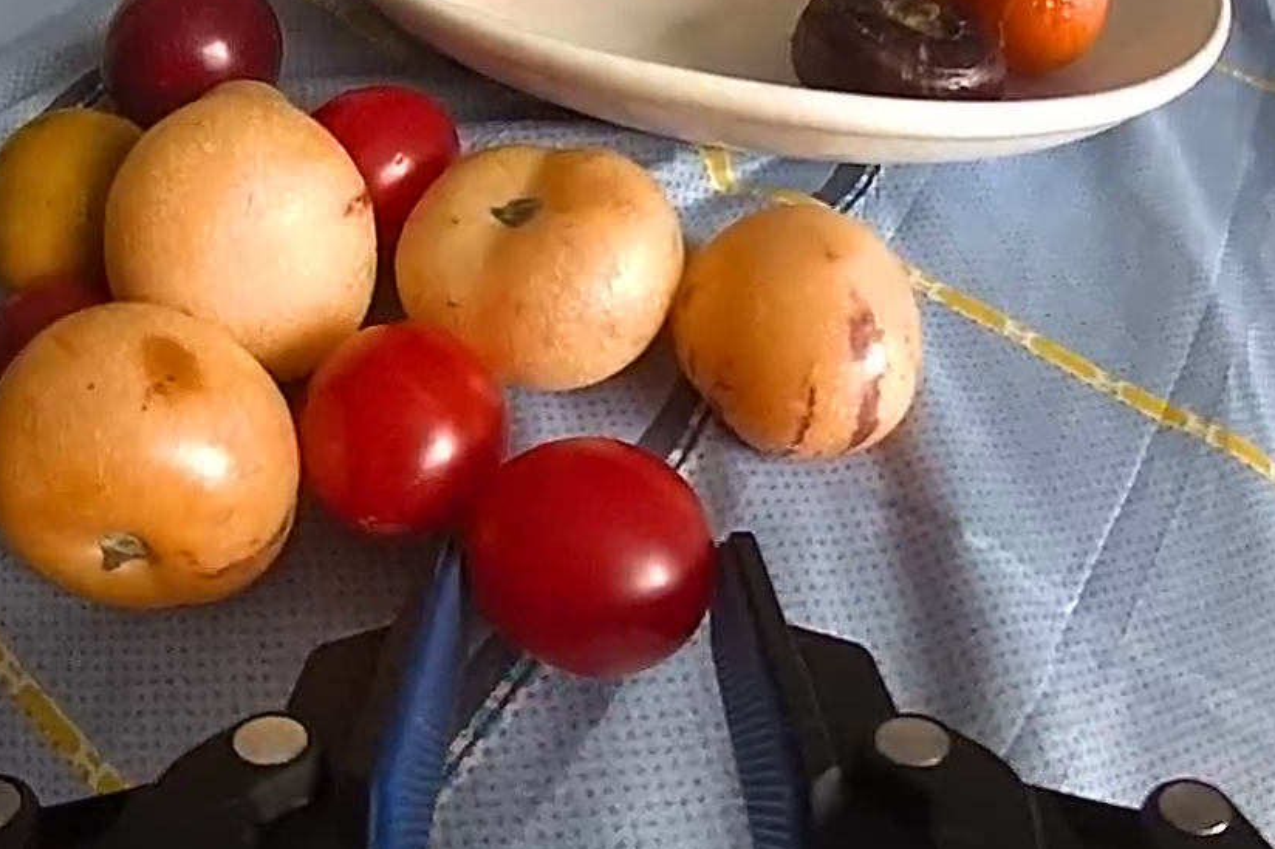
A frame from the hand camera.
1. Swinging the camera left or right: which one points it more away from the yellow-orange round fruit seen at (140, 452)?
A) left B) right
B) right
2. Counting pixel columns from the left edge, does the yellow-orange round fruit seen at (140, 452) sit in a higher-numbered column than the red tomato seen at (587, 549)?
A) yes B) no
B) no
